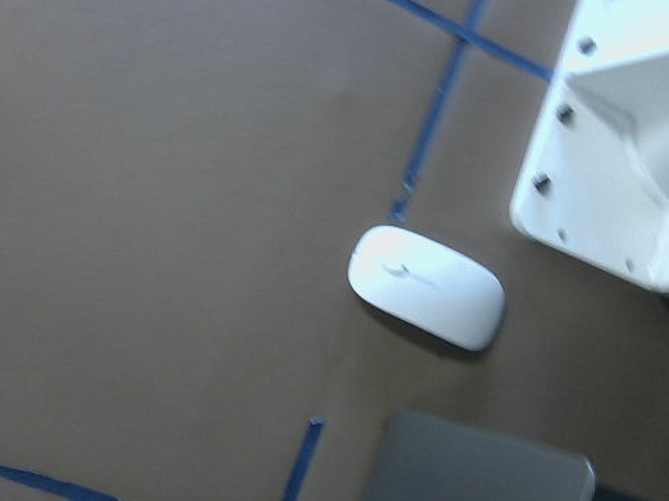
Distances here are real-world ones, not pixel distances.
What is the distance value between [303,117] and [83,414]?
24.2cm

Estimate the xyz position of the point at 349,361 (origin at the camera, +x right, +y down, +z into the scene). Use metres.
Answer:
(0.010, 0.075, 0.440)

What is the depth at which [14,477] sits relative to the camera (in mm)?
387

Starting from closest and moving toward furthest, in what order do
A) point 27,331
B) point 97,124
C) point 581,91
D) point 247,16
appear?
1. point 27,331
2. point 97,124
3. point 247,16
4. point 581,91

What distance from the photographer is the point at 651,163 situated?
0.49 meters

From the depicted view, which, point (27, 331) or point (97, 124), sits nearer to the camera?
point (27, 331)

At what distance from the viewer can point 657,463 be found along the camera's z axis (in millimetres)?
473

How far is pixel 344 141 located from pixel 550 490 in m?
0.28

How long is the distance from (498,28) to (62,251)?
1.157 feet

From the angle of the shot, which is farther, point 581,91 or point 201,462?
point 581,91

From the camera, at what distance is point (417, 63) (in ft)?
1.59

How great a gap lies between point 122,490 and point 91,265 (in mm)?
139

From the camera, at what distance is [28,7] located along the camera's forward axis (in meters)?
0.43

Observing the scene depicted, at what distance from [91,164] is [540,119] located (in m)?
0.32

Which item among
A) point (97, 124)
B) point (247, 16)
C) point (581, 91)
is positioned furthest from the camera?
point (581, 91)

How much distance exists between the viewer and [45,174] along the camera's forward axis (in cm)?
41.8

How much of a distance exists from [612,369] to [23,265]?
41.2 centimetres

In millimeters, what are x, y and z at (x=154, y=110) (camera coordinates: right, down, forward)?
(-119, -93, 440)

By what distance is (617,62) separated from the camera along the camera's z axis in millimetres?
460

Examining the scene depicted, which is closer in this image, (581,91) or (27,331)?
(27,331)

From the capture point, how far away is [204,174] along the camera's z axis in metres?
0.44

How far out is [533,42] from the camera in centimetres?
50.5

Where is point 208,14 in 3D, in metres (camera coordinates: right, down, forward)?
(-0.087, -0.163, 0.458)
